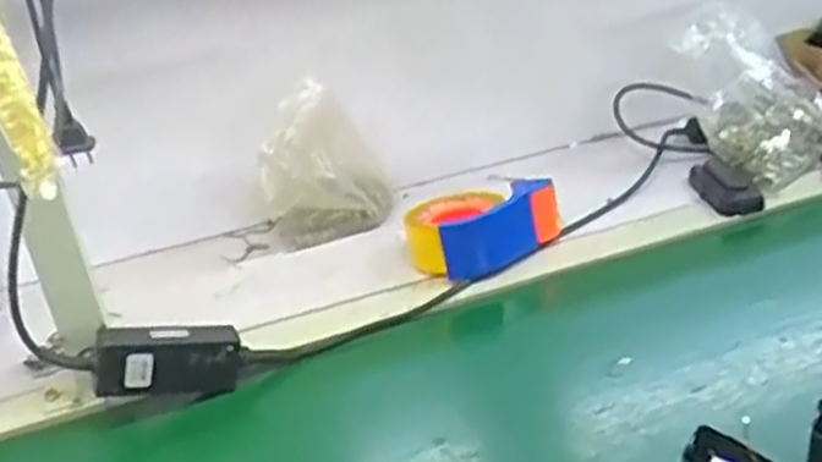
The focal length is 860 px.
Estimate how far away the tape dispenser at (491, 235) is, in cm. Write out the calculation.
Edge pixels: (408, 249), (559, 215)
Real size: about 16.1 cm
Size in pixels = sqrt((559 - 408)^2 + (249 - 215)^2) = 155 px
Distance = focal length * real size / size in pixels = 860 * 16.1 / 155 = 89.3 cm
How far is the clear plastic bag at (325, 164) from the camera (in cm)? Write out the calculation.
Edge pixels: (303, 79), (349, 236)
Real size: about 18.0 cm
Size in pixels = sqrt((349 - 303)^2 + (236 - 79)^2) = 164 px
Distance = focal length * real size / size in pixels = 860 * 18.0 / 164 = 94.4 cm
